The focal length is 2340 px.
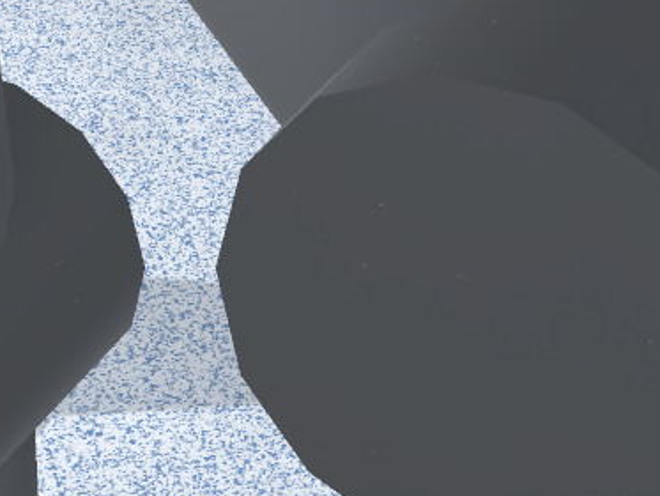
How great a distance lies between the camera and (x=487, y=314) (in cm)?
41.6

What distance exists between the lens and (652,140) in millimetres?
392

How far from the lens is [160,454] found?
2.801 feet

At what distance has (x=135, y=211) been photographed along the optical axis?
0.99 m

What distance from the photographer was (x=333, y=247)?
423 millimetres

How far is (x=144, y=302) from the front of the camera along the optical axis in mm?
936

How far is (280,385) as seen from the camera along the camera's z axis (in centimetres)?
44.5
